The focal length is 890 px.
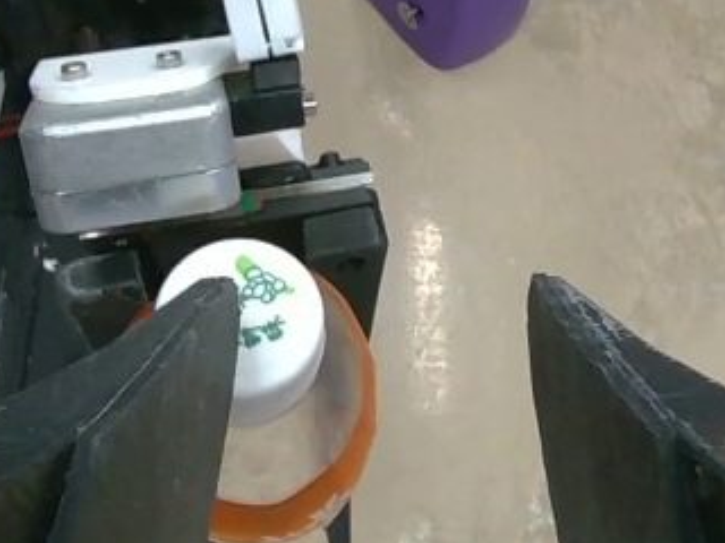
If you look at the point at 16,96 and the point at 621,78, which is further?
the point at 621,78

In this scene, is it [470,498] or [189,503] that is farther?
[470,498]

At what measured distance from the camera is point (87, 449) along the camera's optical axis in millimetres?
82

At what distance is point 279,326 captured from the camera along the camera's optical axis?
155 mm

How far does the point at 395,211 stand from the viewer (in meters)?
0.58

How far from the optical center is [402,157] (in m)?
0.60

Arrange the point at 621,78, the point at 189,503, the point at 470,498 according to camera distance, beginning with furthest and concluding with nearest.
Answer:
1. the point at 621,78
2. the point at 470,498
3. the point at 189,503

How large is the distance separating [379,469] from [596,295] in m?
0.18

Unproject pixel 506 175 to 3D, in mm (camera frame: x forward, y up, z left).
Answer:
(601, 66, -98)

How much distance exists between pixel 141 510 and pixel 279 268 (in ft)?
0.22

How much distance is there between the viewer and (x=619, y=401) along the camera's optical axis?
0.306 feet

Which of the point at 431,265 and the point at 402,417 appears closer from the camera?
the point at 402,417

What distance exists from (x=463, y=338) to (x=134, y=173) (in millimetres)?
397

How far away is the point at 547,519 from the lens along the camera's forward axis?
20.55 inches

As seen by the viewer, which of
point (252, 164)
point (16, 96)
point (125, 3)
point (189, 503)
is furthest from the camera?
point (16, 96)

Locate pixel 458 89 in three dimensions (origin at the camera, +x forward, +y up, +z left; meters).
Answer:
(0.623, 0.130, -0.068)

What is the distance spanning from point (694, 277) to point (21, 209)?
0.43 metres

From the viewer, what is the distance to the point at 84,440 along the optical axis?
83mm

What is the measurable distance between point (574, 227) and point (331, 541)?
0.35 m

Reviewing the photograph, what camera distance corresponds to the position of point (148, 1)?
0.853 feet

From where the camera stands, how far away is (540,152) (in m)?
0.61

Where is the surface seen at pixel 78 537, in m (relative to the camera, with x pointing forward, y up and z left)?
(0.079, -0.023, 0.024)

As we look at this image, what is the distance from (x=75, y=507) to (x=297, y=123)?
127mm
